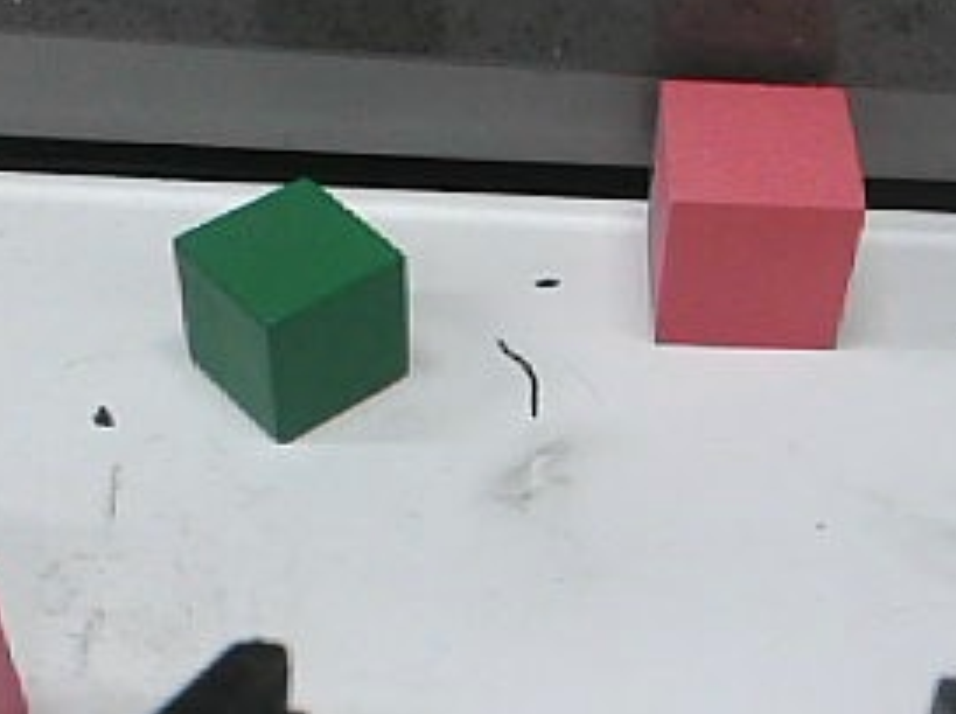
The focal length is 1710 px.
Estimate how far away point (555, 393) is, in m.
0.527
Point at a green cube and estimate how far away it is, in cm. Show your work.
Location: (292, 288)
Edge pixels: (246, 203), (347, 406)
Size in the image = sqrt((347 - 246)^2 + (406 - 203)^2) = 227 px
Physical size ≈ 6.6 cm
Distance = focal length * physical size / size in the image = 1710 * 6.6 / 227 = 49.7 cm
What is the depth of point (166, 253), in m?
0.555
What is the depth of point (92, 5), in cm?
53.6
